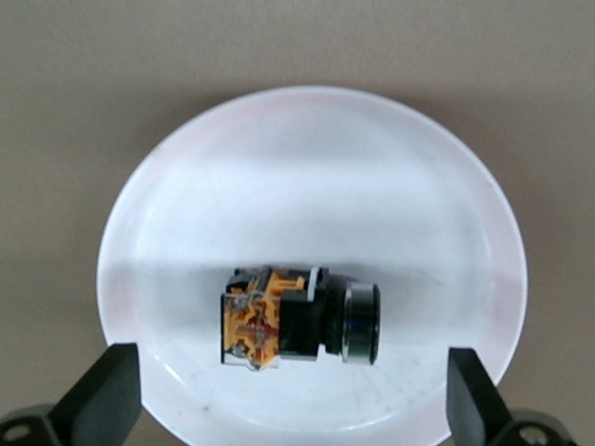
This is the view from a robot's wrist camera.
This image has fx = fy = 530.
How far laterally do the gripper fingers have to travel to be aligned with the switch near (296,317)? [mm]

Left by 4 millimetres

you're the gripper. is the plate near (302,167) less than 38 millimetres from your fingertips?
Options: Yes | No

No

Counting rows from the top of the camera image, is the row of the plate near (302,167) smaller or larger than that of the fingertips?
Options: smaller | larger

smaller

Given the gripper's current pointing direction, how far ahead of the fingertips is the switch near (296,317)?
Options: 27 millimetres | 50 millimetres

50 millimetres

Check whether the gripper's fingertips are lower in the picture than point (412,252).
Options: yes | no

yes

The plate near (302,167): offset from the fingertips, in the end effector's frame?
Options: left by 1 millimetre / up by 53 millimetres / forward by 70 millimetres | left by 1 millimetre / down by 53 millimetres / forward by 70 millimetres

left by 1 millimetre / up by 53 millimetres / forward by 70 millimetres

